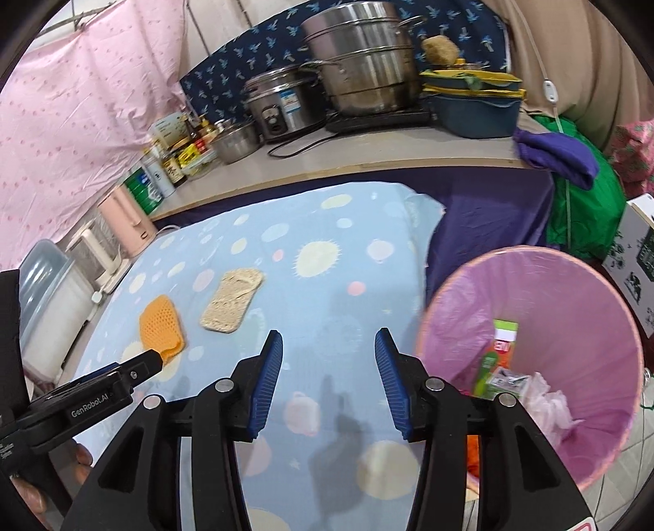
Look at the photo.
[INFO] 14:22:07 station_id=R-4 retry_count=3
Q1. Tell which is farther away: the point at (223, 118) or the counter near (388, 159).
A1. the point at (223, 118)

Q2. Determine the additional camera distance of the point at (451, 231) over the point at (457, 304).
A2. 363 mm

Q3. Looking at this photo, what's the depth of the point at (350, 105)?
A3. 560 mm

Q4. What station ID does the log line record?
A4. The log line records the station ID as R-4.

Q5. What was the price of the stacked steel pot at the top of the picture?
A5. The photo cannot show that.

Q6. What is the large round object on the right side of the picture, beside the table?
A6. It is a waste bin lined with a pink plastic bag.

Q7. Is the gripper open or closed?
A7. The gripper is open.

